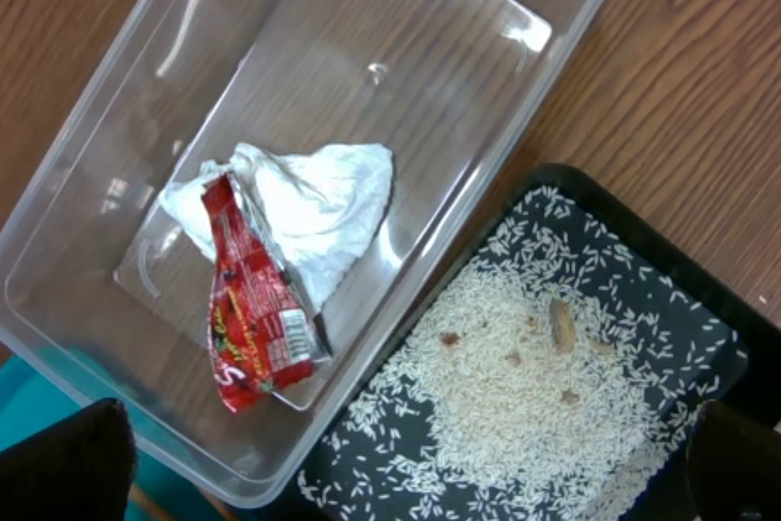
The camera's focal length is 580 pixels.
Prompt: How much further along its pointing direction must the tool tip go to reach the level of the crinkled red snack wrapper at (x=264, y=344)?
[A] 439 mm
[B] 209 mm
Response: B

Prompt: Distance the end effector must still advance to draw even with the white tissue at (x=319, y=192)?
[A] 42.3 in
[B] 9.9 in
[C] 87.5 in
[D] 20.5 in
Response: B

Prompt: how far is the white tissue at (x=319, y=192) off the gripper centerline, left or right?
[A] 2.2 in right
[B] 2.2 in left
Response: B

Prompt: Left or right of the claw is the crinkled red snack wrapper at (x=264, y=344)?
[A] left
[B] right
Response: A

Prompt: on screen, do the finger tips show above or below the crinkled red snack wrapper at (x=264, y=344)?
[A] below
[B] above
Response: A

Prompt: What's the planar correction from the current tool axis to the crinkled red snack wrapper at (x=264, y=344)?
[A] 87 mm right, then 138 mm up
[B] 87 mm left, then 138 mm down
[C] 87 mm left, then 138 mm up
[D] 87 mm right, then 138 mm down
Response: B

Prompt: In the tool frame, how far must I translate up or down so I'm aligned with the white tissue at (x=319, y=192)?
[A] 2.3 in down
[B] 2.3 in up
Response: A

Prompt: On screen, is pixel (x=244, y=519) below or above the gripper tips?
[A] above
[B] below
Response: B

